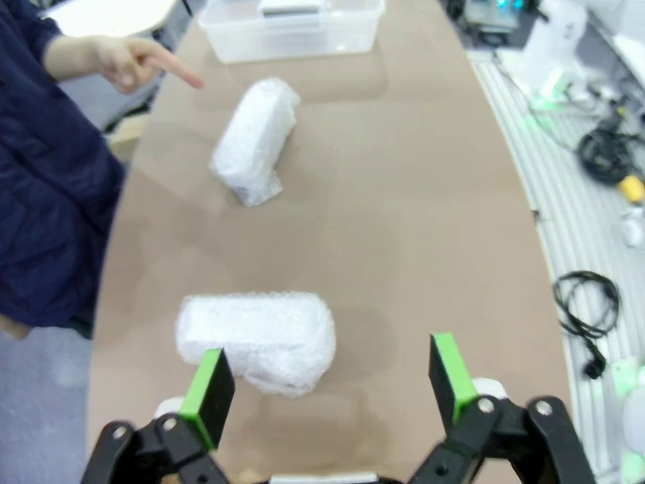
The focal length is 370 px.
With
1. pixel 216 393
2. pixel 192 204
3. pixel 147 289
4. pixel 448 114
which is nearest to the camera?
pixel 216 393

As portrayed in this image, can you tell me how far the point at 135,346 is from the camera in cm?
39.9

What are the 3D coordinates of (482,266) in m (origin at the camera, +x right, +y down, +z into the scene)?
(0.194, 0.023, 0.429)

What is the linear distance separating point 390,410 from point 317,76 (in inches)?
20.97

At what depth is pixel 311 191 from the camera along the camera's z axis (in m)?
0.484

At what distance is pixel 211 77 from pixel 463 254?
0.531 meters

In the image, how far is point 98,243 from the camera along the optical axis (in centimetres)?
56.1

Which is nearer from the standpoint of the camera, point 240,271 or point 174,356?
point 174,356

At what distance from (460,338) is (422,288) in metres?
0.073

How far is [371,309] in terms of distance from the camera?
16.24 inches

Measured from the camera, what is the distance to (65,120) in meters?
0.452

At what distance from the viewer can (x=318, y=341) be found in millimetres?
317

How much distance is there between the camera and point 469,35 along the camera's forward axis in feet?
6.864

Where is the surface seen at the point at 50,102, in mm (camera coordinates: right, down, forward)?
(-424, -224, 418)

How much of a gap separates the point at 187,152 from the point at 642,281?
877 mm

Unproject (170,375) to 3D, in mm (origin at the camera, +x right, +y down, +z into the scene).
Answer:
(-181, 148, 384)

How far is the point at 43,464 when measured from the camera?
1069 millimetres

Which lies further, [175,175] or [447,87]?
[447,87]

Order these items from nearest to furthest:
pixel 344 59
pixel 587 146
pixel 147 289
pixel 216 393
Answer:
pixel 216 393 < pixel 147 289 < pixel 344 59 < pixel 587 146

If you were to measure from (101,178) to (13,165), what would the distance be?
0.641 ft

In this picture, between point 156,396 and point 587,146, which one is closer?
point 156,396

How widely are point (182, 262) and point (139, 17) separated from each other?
0.812 meters

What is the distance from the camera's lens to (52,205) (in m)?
0.434
